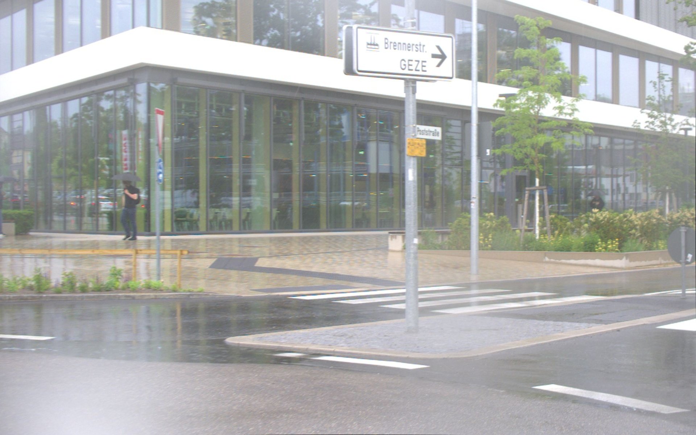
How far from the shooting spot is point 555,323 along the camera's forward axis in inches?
620

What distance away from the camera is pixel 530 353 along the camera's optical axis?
43.1 feet

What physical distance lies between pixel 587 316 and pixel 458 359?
17.1 feet

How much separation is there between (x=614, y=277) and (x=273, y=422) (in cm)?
2096

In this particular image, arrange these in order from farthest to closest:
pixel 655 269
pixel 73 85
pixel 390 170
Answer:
1. pixel 390 170
2. pixel 73 85
3. pixel 655 269

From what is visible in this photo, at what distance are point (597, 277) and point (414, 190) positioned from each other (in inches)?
811

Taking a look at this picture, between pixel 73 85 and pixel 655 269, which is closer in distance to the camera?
pixel 655 269

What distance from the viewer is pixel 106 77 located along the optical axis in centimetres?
4053

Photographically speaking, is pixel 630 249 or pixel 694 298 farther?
pixel 630 249

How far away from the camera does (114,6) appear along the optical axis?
1594 inches

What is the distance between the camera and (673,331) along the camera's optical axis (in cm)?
1532

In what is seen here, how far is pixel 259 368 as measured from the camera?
11.5 m

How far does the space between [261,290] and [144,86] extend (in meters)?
18.9

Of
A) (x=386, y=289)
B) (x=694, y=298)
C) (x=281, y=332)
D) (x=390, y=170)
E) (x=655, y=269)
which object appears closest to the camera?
(x=281, y=332)

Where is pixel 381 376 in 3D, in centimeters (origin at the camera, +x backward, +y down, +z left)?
(-1096, 143, -31)

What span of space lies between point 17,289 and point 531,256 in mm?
14260

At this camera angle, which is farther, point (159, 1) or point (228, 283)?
point (159, 1)

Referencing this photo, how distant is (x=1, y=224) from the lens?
34.9 m

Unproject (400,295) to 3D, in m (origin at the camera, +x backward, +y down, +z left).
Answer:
(-21.06, 1.38, -0.93)

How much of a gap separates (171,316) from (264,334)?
5536 millimetres

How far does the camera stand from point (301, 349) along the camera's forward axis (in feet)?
43.5

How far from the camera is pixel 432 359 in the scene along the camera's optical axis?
40.0ft

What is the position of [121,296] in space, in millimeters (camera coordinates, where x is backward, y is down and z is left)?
(-18881, 1261, 3407)
